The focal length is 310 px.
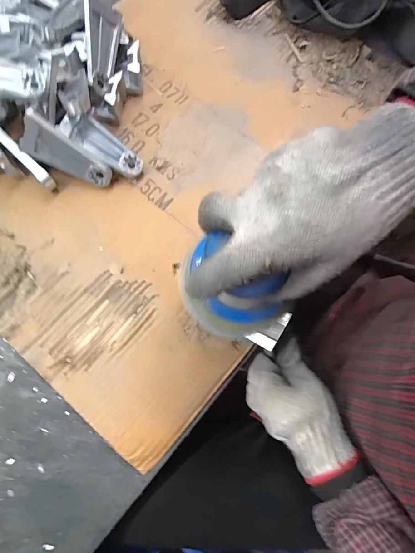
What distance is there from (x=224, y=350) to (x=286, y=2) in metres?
0.448

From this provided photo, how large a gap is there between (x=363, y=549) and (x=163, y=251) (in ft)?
1.105

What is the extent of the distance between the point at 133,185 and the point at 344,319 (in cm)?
33.6

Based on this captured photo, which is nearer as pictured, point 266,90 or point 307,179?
point 307,179

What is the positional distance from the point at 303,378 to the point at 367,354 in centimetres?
8.1

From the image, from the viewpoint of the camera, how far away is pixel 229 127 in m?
0.395

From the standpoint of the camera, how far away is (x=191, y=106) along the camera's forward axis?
15.71 inches

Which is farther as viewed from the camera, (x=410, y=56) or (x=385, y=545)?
(x=410, y=56)

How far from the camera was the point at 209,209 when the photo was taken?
0.240 m

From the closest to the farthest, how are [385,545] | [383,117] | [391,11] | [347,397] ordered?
[383,117]
[385,545]
[347,397]
[391,11]

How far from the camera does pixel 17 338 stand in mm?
305

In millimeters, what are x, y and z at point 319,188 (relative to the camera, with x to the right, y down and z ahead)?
(72, -56, 211)

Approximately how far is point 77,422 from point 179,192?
267 millimetres

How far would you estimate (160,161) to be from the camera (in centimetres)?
37.3

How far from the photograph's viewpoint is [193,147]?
38.1cm

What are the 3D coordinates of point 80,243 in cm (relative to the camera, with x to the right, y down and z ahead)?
(-13.9, -3.5, 33.8)

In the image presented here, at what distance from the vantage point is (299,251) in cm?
21.5

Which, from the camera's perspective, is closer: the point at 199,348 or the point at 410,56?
the point at 199,348

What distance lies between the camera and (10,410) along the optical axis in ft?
0.957

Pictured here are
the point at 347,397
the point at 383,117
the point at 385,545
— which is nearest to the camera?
the point at 383,117

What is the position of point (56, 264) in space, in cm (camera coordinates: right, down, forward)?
(-16.3, -1.3, 33.1)

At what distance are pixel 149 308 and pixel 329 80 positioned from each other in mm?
372

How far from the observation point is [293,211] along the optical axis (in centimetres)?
21.5
